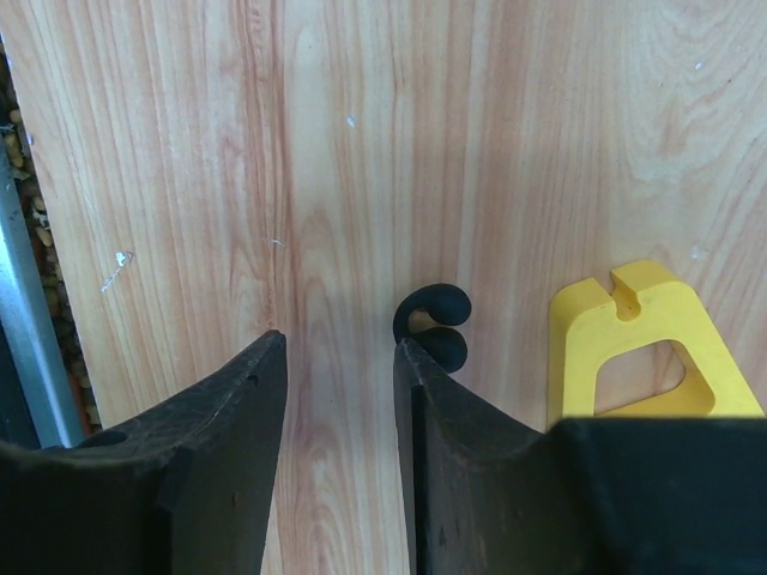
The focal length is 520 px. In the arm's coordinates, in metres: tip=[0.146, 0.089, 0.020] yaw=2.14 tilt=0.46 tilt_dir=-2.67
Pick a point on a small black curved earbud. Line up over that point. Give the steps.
Small black curved earbud: at (440, 298)
Going straight down, the gripper lands at: (338, 327)
Gap right in the image ≈ 0.030 m
Gap up in the image ≈ 0.012 m
Image right, in the arm's axes = (cos(yaw), sin(yaw)) = (cos(2.14), sin(2.14)) = (-0.539, 0.842)
Image up, in the arm's axes = (-sin(yaw), cos(yaw)) = (-0.842, -0.539)
Move = gap right · image right + gap up · image up = 0.030 · (-0.539, 0.842) + 0.012 · (-0.842, -0.539) = (-0.026, 0.019) m
Target = tip + move = (0.146, 0.089) + (-0.026, 0.019) = (0.120, 0.108) m
Length of the move = √((-0.026)² + 0.019²) = 0.032 m
Lined up before moving (within 0.02 m)? 0.032 ≥ 0.02, so no
